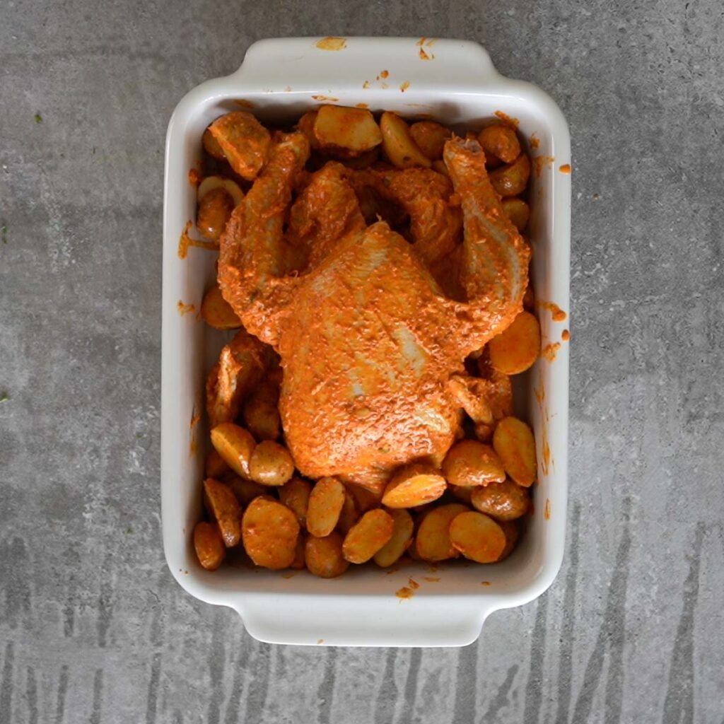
**Question:** Find the depth of the whole raw chicken.
**Answer:** Estimated at 26.9 inches.

**Question:** Give the 3D distance separating the halved potato at (516,450) and the white baking dish at (195,346).
**Answer:** 8.1 inches or so.

**Question:** The baking dish handle at (365,66) and the whole raw chicken at (372,303): distance?
**Answer:** Around 5.5 inches, point to point.

**Question:** How far into the scene is point (669,1), counting from the camera?
**Answer:** It's about 31.9 inches away.

**Question:** Depth estimate for the baby potato at (270,533), please.
**Answer:** Maybe 28.5 inches.

**Question:** Tell me how far into the scene the white baking dish at (195,346) sits, measured from the camera.
**Answer:** I'd say 28.9 inches.

**Question:** Am I right that point (71,596) is closer to the camera than point (282,170), or not? True or false?
**Answer:** False

